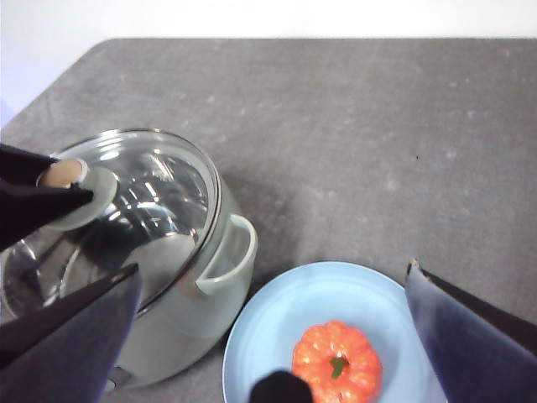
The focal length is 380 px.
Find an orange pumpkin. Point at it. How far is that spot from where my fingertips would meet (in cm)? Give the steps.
Where the fingertips would meet: at (274, 273), depth ~ 13.4 cm
Orange pumpkin: at (334, 357), depth ~ 30.7 cm
Forward = object depth - fingertip depth = 30.7 - 13.4 = 17.3 cm
Right of the fingertips ~ 4.8 cm
Down from the fingertips ~ 10.1 cm
Total distance = sqrt(forward**2 + right**2 + down**2) = sqrt(17.3**2 + 4.8**2 + 10.1**2) = 20.6 cm
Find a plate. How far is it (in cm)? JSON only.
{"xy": [312, 294], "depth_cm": 40.1}
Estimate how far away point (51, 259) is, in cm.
39.8
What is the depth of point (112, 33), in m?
0.896
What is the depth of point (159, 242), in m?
0.463
